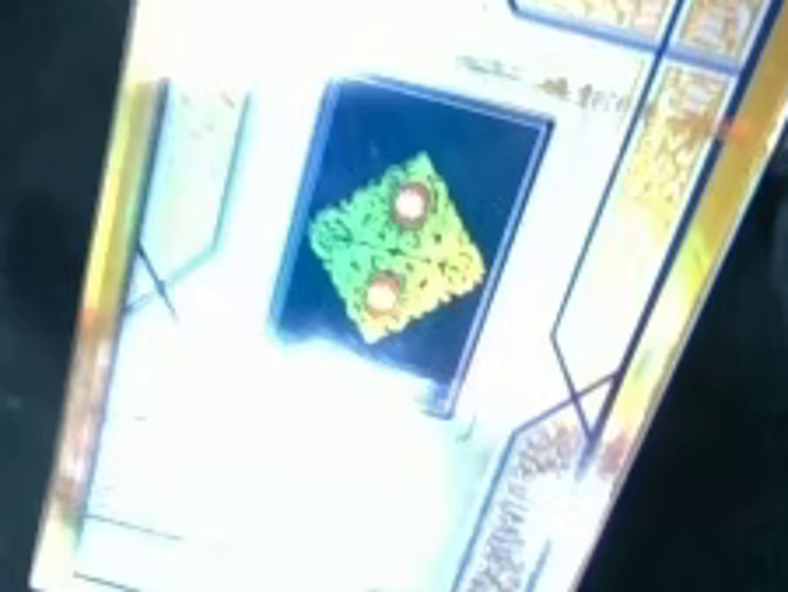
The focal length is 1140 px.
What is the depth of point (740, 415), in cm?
13.3
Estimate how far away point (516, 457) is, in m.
0.119
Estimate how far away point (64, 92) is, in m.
0.129
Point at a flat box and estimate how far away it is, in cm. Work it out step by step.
Pixel: (436, 236)
Endpoints: (105, 167), (692, 318)
Apparent span = √((692 - 105)² + (318 - 167)²) = 606 px
True span ≈ 5.9 cm
Depth = focal length × true span / apparent span = 1140 × 5.9 / 606 = 11.1 cm
